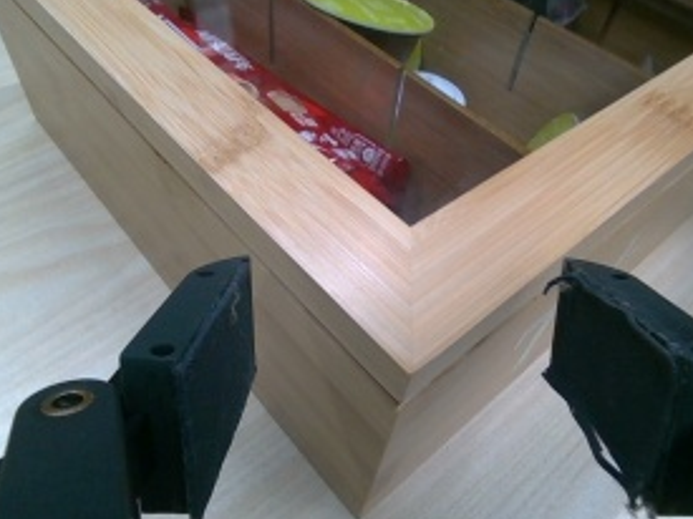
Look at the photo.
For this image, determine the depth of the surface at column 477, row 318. roughly 0.088m
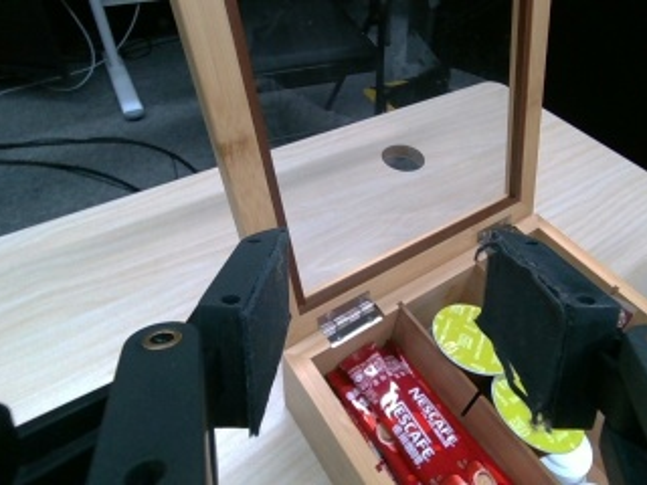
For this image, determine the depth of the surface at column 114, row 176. roughly 1.406m
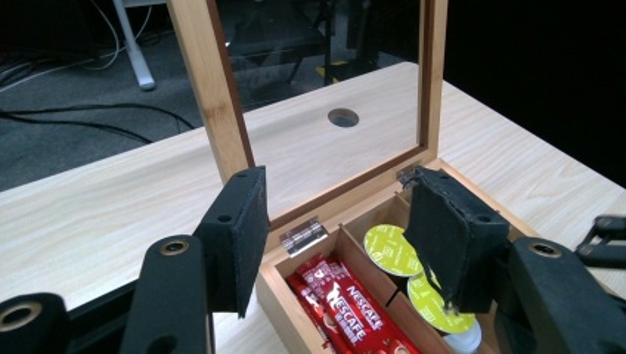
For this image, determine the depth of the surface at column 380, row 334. roughly 0.240m
